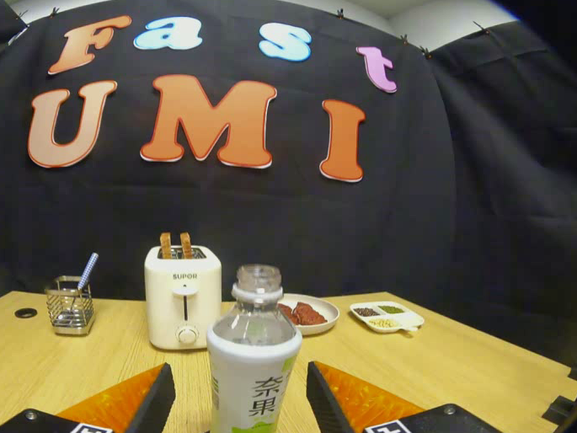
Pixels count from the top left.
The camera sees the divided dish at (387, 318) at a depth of 20.0in.
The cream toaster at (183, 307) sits 14.0in from the camera.
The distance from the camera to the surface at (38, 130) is 19.2in.
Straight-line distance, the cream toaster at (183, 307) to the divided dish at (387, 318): 15.8in.
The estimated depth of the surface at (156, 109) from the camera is 23.7in.
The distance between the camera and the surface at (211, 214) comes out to 25.7in.
